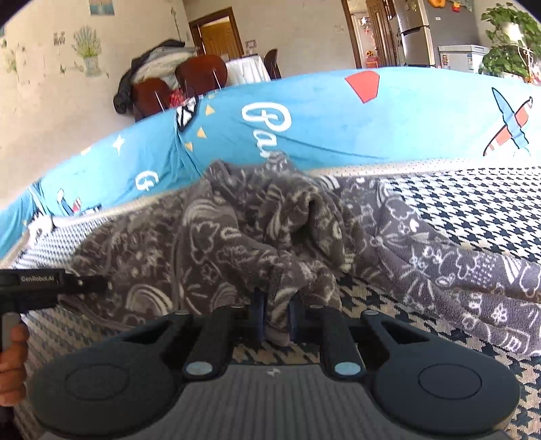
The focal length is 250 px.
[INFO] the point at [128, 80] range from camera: 129.9 centimeters
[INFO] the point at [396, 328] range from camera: 7.2 centimeters
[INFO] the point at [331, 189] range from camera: 32.3 centimeters
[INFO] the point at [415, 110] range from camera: 33.7 centimeters
